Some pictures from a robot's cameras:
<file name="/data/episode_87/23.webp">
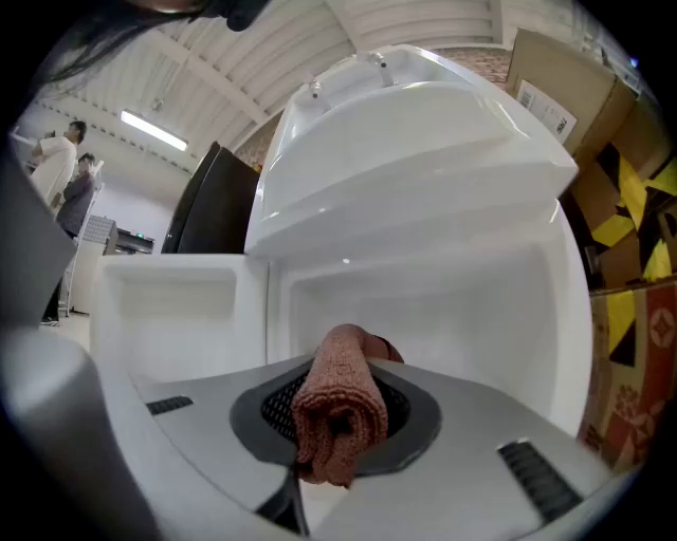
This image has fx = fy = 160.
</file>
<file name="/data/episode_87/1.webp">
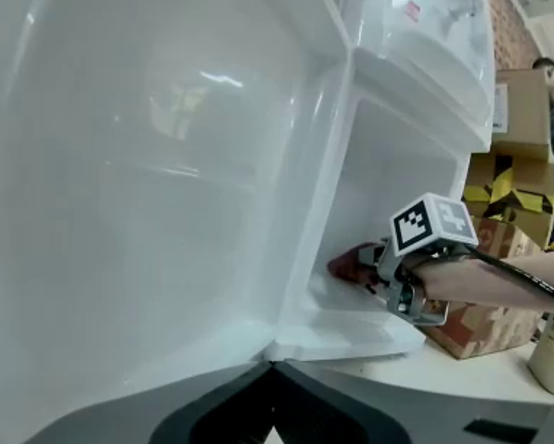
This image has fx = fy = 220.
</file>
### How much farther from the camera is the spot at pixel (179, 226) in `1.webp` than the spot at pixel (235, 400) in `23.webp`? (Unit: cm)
10.4

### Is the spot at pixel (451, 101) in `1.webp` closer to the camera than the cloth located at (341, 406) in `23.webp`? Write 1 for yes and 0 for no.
0

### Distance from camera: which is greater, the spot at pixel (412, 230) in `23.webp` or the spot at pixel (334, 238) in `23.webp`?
spot at pixel (334, 238) in `23.webp`

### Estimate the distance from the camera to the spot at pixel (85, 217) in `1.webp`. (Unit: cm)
10.1

